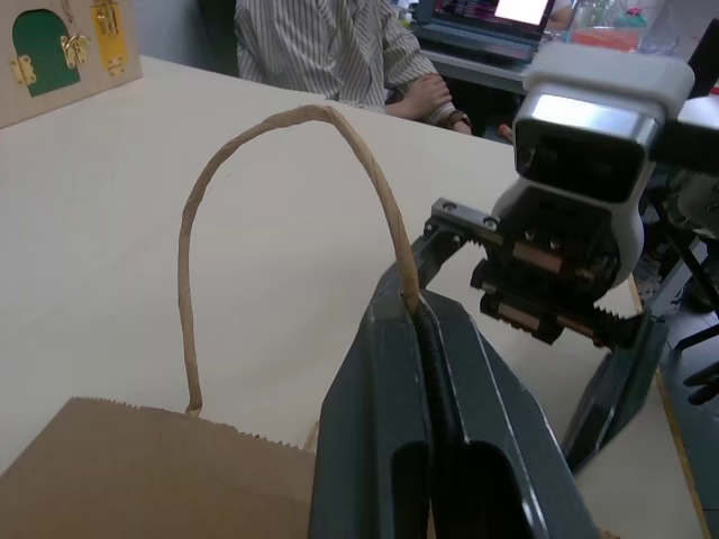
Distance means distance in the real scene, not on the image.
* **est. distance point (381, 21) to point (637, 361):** 104.1 cm
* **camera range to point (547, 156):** 15.0 cm
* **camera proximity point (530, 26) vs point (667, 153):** point (667, 153)
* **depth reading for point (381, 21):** 100.4 cm
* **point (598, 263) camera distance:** 16.3 cm
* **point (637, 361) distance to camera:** 15.3 cm
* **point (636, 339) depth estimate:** 16.0 cm
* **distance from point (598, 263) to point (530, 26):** 115.9 cm
